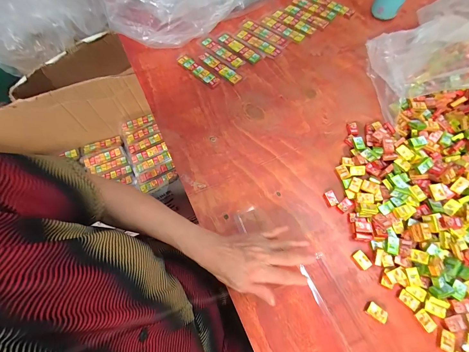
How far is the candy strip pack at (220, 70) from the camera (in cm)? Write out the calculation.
Opposite edges: (200, 55), (239, 81)
Real size ≈ 10.6 cm
Apparent size = √((239 - 200)² + (81 - 55)²) = 47 px
Focal length ≈ 230 px
Depth = focal length × real size / apparent size = 230 × 10.6 / 47 = 51.9 cm
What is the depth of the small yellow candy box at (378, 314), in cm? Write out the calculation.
Opposite edges: (367, 306), (387, 319)
Real size ≈ 3.4 cm
Apparent size = √((387 - 367)² + (319 - 306)²) = 24 px
Depth = focal length × real size / apparent size = 230 × 3.4 / 24 = 32.6 cm
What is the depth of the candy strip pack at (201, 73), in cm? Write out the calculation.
Opposite edges: (179, 57), (217, 84)
Real size ≈ 10.5 cm
Apparent size = √((217 - 179)² + (84 - 57)²) = 47 px
Depth = focal length × real size / apparent size = 230 × 10.5 / 47 = 51.4 cm
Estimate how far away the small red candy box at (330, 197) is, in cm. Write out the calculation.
Opposite edges: (327, 191), (335, 206)
Real size ≈ 2.9 cm
Apparent size = √((335 - 327)² + (206 - 191)²) = 17 px
Depth = focal length × real size / apparent size = 230 × 2.9 / 17 = 39.2 cm
